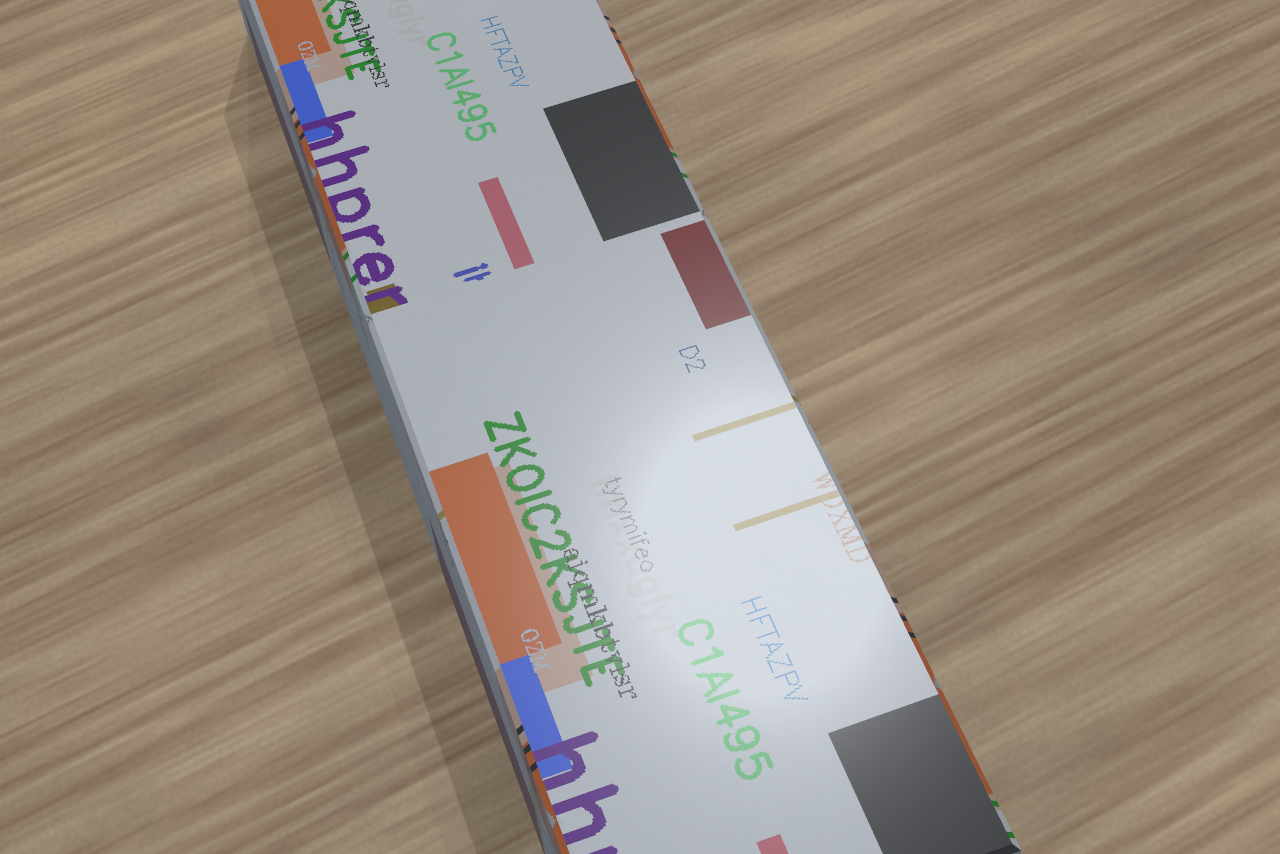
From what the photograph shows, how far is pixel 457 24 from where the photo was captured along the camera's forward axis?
1.063ft

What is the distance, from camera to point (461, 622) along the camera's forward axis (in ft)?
1.000

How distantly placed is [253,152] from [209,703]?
3.92 inches

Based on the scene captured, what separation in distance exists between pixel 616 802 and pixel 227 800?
67mm

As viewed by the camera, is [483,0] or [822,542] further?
[483,0]

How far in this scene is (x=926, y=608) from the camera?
12.05 inches

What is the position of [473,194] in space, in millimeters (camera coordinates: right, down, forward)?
(-23, -32, 306)

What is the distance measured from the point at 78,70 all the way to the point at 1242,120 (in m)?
0.191

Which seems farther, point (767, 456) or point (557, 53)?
point (557, 53)

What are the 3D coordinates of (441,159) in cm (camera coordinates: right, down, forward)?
(-2.8, -3.7, 30.9)

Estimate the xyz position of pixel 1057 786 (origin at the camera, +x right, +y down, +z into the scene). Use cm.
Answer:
(5.5, 4.7, 29.0)

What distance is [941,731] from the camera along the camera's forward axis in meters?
0.256

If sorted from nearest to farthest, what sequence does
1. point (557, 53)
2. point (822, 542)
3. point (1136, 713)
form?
point (822, 542), point (1136, 713), point (557, 53)

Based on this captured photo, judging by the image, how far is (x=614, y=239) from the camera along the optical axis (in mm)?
300

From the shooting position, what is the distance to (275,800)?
0.295 m

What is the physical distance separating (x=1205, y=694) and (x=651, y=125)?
108mm

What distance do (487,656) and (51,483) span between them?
0.294 ft

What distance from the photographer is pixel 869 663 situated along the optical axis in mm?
262

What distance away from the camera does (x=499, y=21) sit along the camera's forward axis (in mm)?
324

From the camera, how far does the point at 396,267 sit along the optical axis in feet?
0.981

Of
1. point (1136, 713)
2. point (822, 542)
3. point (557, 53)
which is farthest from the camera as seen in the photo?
point (557, 53)

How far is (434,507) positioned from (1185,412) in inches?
4.49
